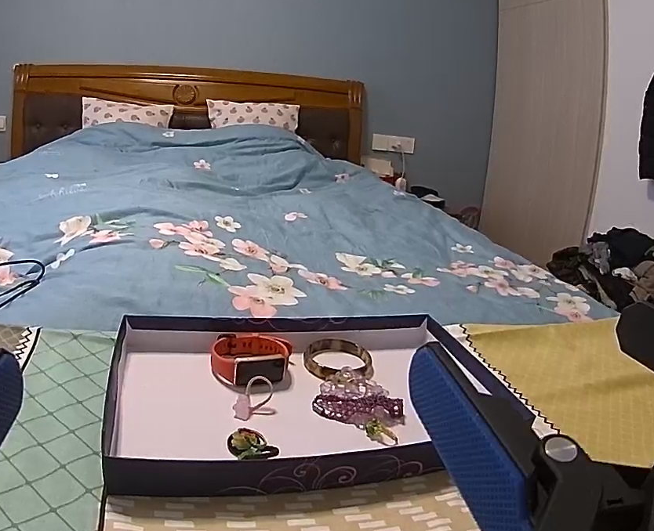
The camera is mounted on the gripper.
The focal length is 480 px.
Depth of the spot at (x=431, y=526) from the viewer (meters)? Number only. 0.263
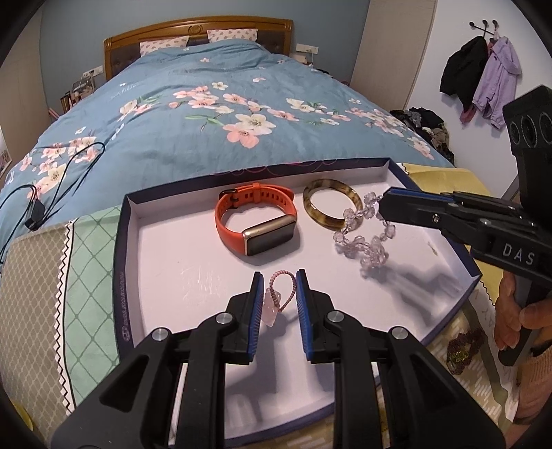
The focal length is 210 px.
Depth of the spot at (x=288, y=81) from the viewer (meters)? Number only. 0.880
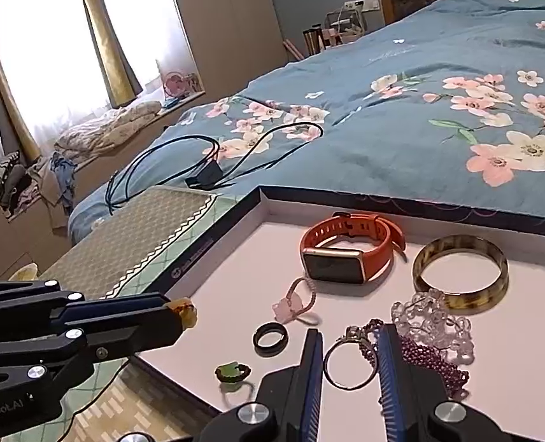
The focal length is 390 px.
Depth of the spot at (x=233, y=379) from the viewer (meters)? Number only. 0.214
